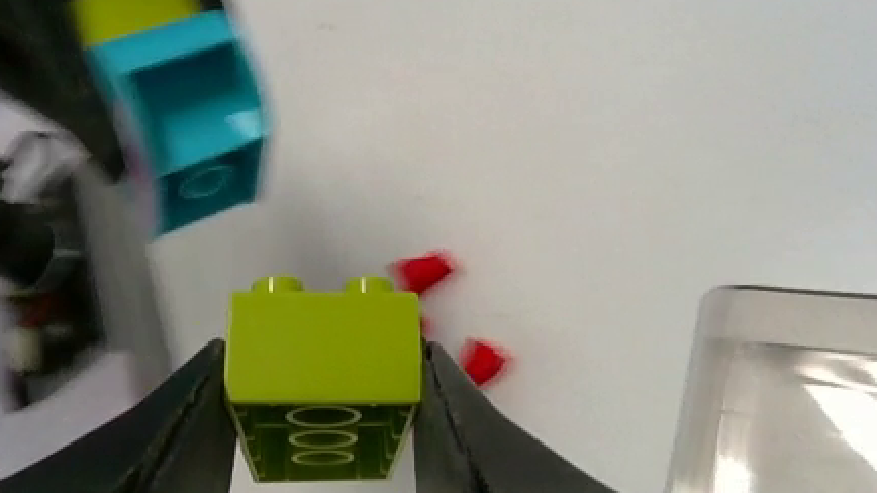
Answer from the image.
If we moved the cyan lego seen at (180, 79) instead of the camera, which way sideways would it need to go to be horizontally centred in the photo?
right
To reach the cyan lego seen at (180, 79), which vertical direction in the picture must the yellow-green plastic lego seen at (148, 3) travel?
down
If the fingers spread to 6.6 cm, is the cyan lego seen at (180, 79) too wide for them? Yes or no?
no
